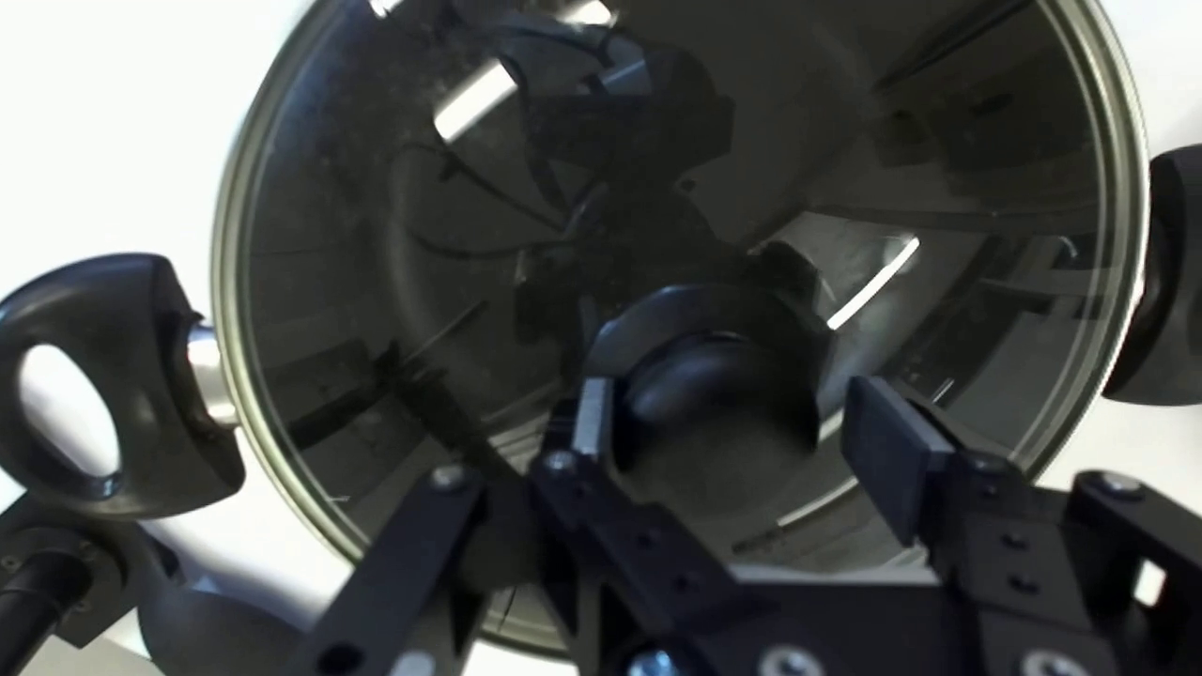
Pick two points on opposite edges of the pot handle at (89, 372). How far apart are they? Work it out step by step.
Actual size: about 8.0 cm
Opposite edges: (54, 270), (139, 517)
Size in the image = sqrt((139 - 54)^2 + (517 - 270)^2) = 261 px
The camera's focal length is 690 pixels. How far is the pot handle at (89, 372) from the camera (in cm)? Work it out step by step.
Depth = focal length * actual size / size in the image = 690 * 8.0 / 261 = 21.1 cm
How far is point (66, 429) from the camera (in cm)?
31.5
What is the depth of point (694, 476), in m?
0.156
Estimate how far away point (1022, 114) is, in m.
0.178
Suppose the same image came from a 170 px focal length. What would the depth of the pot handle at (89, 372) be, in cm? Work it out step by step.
Depth = focal length * actual size / size in the image = 170 * 8.0 / 261 = 5.2 cm
